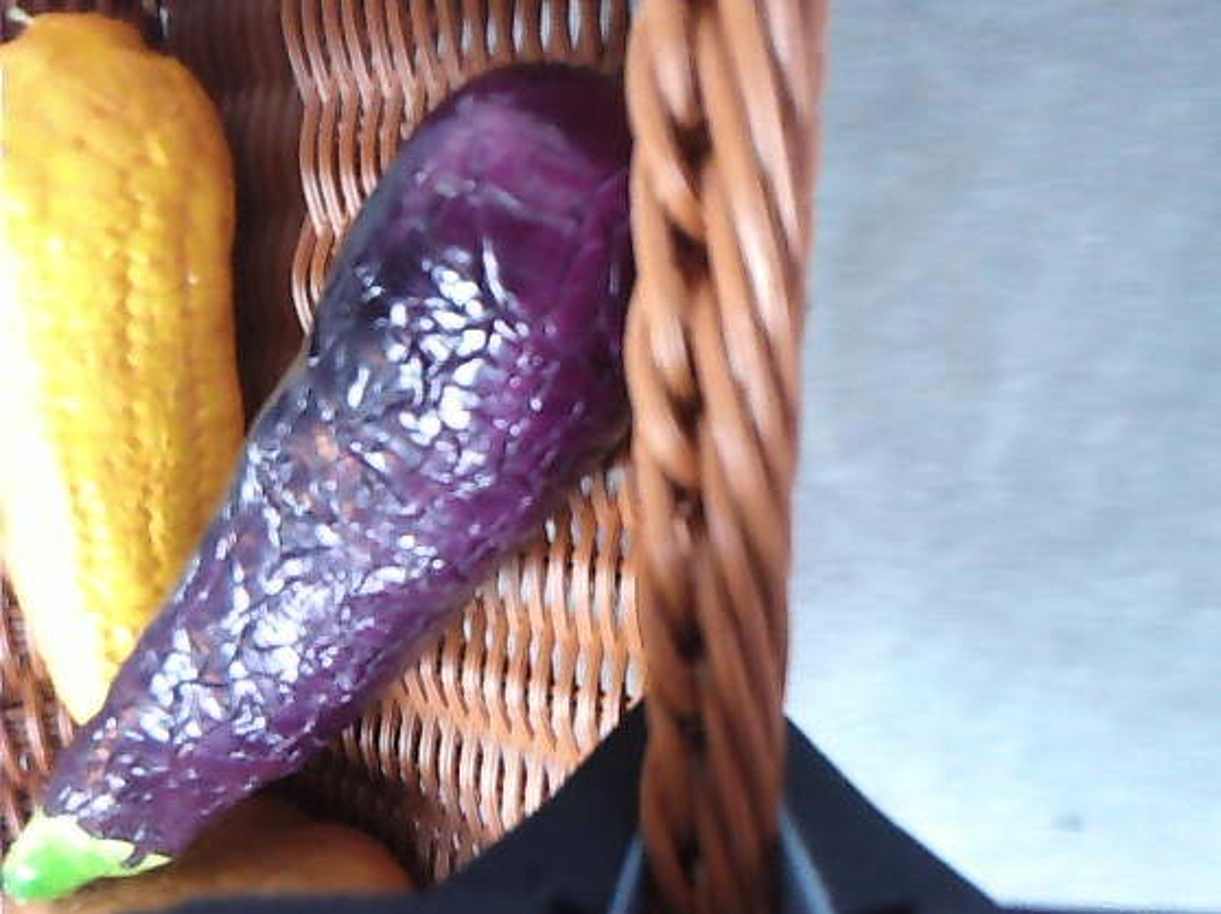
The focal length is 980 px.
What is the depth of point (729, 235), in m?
0.082
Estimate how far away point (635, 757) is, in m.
0.106
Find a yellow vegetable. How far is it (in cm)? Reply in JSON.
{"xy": [110, 353], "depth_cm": 18.3}
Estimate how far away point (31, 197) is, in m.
0.174
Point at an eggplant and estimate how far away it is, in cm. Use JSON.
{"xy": [394, 484], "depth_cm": 13.9}
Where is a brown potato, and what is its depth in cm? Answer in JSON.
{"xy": [263, 856], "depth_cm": 20.2}
